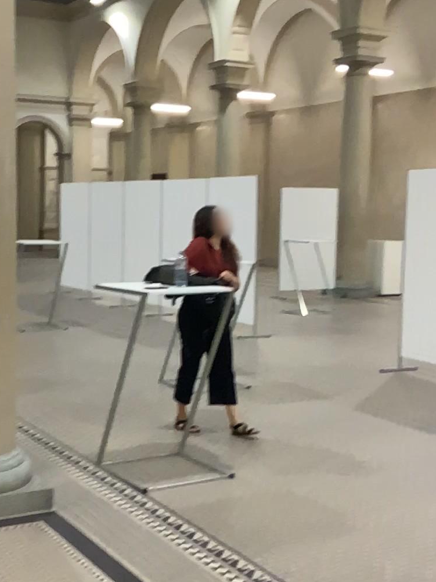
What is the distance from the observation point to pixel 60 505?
15.4ft

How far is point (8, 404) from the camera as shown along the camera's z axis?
4655 mm

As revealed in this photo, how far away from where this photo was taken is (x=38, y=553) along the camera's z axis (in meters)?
4.06

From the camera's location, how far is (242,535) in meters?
4.41
